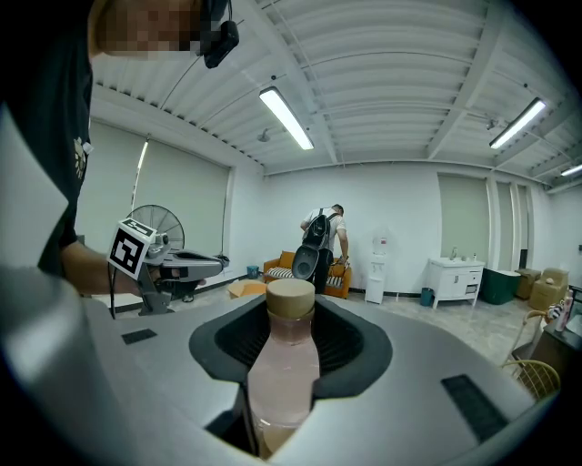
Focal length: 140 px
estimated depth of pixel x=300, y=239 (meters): 3.29
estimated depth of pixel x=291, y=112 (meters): 1.29
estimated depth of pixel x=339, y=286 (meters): 2.19
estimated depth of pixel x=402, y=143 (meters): 1.93
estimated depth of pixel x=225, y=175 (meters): 2.97
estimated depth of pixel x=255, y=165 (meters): 3.44
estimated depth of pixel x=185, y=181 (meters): 2.21
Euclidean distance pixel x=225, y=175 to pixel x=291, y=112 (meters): 2.28
